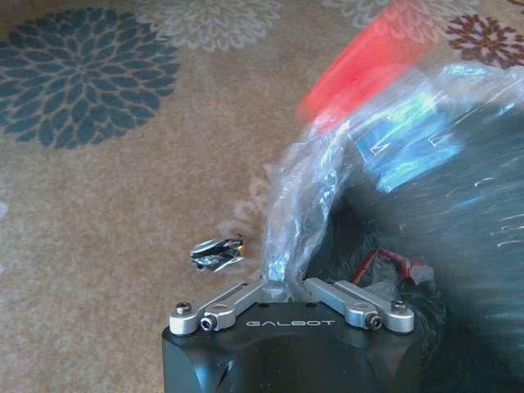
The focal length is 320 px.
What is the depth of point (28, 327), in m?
0.43
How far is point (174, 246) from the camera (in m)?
0.50
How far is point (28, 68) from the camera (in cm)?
62.5
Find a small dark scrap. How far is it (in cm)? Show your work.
Pixel: (218, 252)
Endpoints: (190, 259), (243, 251)
Size in the image = √((243 - 190)² + (259 - 251)²) = 54 px
Actual size ≈ 7.6 cm
Depth = focal length · actual size / size in the image = 320 · 7.6 / 54 = 45.0 cm
